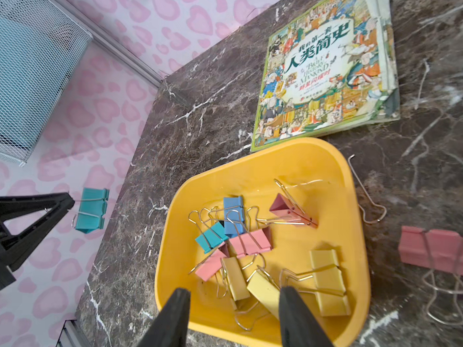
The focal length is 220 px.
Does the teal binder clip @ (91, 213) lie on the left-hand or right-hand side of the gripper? The answer is left.
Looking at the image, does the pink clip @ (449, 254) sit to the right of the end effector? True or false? true
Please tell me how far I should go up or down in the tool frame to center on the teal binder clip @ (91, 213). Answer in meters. It's 0.063 m down in the gripper's frame.
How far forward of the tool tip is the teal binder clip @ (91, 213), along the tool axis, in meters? 0.145 m along the approach axis.
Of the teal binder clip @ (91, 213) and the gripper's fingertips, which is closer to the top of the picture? The teal binder clip @ (91, 213) is closer to the top edge than the gripper's fingertips.
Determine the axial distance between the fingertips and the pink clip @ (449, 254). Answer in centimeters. Estimated 5.1 cm.
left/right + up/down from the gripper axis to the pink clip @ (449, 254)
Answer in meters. Move 0.149 m right and 0.025 m down.
